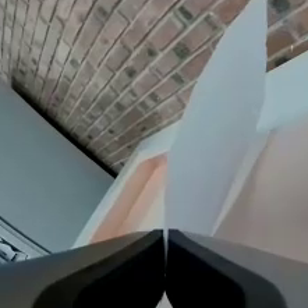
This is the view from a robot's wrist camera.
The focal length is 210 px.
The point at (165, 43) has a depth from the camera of 516 millimeters.
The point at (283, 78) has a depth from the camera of 372 millimeters.
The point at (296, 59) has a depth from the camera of 378 millimeters.
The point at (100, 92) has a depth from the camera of 784 millimeters.
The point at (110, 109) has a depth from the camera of 838 millimeters.
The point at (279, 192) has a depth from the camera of 230 millimeters.
